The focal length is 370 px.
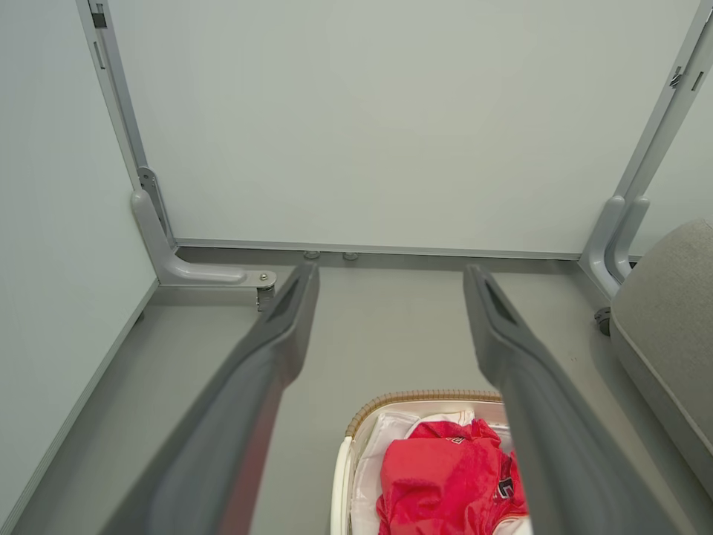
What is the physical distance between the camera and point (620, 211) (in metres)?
0.743

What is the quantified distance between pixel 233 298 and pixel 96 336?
269 mm

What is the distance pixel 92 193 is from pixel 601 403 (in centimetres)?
85.5

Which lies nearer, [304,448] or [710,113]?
[304,448]

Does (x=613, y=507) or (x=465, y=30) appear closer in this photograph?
(x=613, y=507)

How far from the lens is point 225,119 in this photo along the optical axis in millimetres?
634

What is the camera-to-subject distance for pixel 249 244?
0.796 metres

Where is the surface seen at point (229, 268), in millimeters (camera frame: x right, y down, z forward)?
(-240, 1, 703)

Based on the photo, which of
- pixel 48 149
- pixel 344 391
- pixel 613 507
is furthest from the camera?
pixel 344 391

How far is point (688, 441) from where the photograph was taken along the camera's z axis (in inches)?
18.51

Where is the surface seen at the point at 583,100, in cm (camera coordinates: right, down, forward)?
(41.5, -30.6, 62.1)

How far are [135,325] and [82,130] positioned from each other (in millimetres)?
374

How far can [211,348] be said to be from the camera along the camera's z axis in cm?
66.8

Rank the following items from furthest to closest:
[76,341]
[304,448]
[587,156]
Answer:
[587,156] > [304,448] > [76,341]

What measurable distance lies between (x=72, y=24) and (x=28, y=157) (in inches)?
7.09

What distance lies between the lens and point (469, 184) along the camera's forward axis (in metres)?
0.718

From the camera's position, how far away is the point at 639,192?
73.4 centimetres

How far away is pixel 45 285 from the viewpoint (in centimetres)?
42.1

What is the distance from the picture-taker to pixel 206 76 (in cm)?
59.1

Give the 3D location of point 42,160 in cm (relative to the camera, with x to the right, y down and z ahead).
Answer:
(-34.6, -11.7, 40.3)

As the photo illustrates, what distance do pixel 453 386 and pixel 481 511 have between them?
267 millimetres

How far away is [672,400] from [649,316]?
0.124 m
